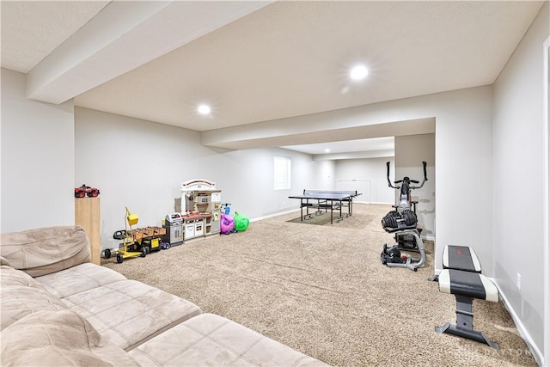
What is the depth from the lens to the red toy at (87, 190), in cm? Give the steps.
Opposite edges: (74, 192), (99, 190)
Physical span across the view ~ 35.0 cm
Span in pixels = sqrt((99 - 74)**2 + (192 - 190)**2) = 25 px
Focal length ~ 240 px
Distance = focal length * physical span / span in pixels = 240 * 35.0 / 25 = 336.0 cm
